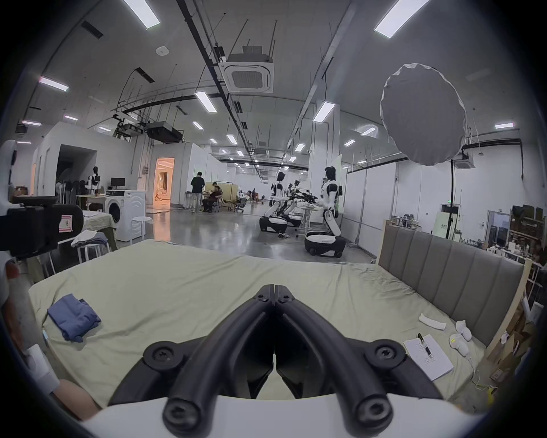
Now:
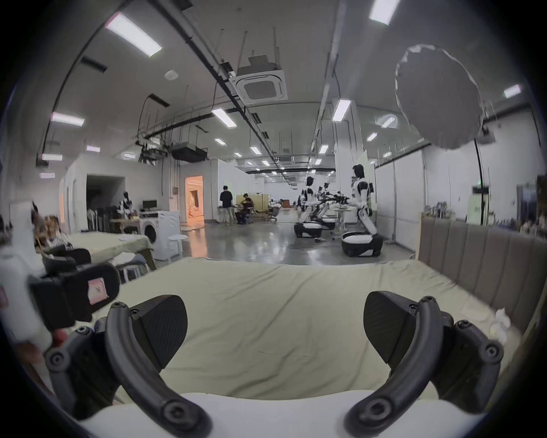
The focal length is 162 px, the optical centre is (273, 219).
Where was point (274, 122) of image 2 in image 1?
[255, 113]
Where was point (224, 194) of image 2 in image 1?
[195, 179]
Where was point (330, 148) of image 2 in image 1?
[307, 147]
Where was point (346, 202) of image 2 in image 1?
[314, 201]
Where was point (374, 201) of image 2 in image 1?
[341, 204]
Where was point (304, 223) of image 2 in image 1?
[270, 218]
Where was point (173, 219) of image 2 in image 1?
[139, 199]
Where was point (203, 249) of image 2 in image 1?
[167, 234]
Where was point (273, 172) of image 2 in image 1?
[246, 163]
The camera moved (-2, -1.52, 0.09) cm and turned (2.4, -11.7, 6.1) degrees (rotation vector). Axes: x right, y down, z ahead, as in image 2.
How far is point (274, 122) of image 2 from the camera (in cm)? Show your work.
Match in image 1: (255, 113)
Lens distortion: too large to triangulate
Estimated depth ≈ 723.2 cm
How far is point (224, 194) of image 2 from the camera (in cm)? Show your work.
Match in image 1: (195, 179)
Lens distortion: too large to triangulate
Estimated depth ≈ 709.9 cm
